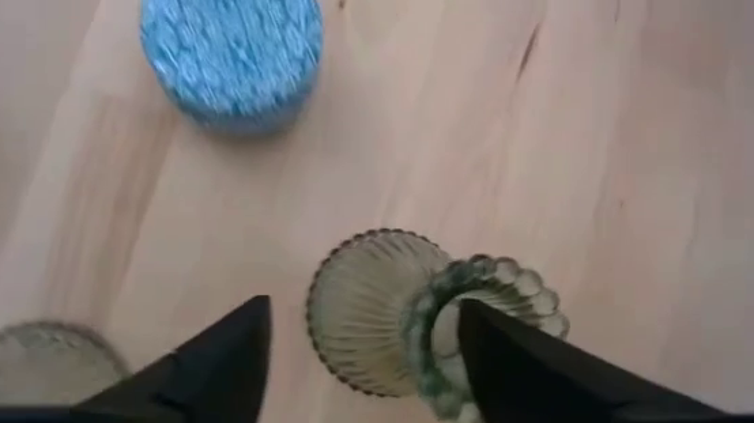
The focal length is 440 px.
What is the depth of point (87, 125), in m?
0.18
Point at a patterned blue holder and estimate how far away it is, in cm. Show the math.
Position in the image: (232, 49)
Opposite edges: (153, 67), (317, 67)
Apparent span = 317 - 153 = 164 px
Physical span: about 5.4 cm
Distance = focal length * physical span / apparent span = 440 * 5.4 / 164 = 14.5 cm
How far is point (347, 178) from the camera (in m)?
0.19
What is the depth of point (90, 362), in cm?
16.8
